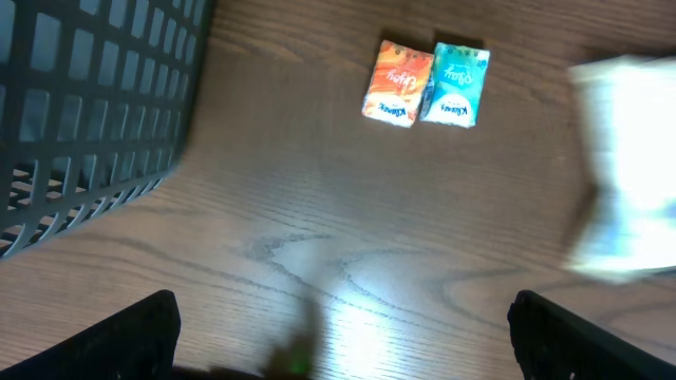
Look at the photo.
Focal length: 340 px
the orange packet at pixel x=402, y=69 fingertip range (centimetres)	28.6
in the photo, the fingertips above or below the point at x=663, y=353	above
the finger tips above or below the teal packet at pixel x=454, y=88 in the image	below
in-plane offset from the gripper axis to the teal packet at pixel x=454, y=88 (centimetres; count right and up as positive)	[10.8, 1.7]
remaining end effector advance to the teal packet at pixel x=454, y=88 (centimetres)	26.5
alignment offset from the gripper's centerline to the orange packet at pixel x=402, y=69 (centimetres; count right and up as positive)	[5.9, 3.2]
